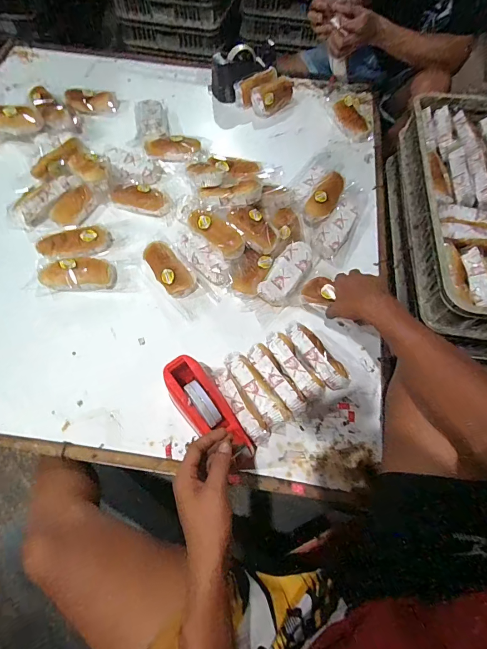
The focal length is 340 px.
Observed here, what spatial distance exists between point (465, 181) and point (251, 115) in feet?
2.093

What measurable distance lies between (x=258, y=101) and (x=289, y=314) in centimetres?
70.8

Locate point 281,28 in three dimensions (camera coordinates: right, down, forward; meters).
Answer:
(0.164, -1.276, 1.479)

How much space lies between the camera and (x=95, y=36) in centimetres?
142.6

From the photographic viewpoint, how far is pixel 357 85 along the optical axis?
44.13 inches

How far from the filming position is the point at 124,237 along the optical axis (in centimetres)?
81.4

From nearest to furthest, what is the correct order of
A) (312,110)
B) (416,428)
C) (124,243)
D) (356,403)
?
1. (416,428)
2. (356,403)
3. (124,243)
4. (312,110)

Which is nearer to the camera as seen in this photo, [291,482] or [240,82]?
[291,482]

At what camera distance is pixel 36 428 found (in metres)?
0.640

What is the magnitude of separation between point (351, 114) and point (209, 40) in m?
0.790

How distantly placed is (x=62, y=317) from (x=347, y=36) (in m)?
0.992

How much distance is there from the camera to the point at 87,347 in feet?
2.298

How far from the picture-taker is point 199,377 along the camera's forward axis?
58.3cm

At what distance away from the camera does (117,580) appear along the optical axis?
469 mm

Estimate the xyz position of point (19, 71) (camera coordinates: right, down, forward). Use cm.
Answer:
(-72.7, -82.1, 111.6)

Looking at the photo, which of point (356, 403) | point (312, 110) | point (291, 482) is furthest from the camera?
point (312, 110)

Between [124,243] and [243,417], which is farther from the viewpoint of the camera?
[124,243]

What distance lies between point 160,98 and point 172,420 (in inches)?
39.34

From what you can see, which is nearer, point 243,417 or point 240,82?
point 243,417

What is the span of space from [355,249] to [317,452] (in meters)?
0.465

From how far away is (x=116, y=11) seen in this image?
4.492ft

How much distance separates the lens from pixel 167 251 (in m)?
0.751

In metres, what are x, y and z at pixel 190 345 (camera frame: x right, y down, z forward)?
(-0.111, 0.044, 0.725)
